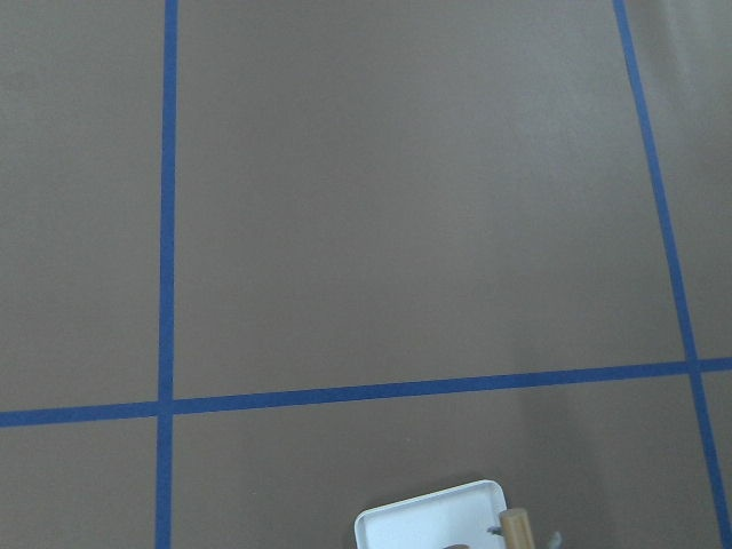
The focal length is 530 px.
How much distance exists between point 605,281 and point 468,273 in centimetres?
11.3

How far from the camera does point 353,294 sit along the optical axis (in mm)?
399

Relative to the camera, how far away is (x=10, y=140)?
15.53 inches

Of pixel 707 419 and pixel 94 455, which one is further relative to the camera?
pixel 707 419

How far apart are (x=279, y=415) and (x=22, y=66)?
33.3cm

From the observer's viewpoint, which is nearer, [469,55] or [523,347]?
[523,347]

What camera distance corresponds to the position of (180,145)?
1.342 ft

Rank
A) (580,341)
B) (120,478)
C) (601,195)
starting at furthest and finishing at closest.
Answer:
(601,195) → (580,341) → (120,478)

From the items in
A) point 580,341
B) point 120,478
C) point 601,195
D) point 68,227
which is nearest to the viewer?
point 120,478

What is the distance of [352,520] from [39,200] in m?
0.320

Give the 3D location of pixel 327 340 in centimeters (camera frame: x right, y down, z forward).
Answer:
(-2.8, 4.6, 38.9)

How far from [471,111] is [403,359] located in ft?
0.709

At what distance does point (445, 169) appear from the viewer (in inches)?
16.98

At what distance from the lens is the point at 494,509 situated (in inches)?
14.73

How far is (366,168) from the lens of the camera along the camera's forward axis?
42.3cm

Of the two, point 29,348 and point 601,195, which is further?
point 601,195

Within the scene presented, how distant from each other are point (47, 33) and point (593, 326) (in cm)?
48.7

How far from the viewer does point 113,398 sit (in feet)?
1.188

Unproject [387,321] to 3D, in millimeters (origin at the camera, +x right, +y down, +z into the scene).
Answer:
(15, 33, 397)

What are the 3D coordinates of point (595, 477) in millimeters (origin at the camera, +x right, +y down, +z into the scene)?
(167, 146, 389)

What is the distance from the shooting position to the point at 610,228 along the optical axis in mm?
437

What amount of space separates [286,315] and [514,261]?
182mm

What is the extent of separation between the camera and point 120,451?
35.5 centimetres
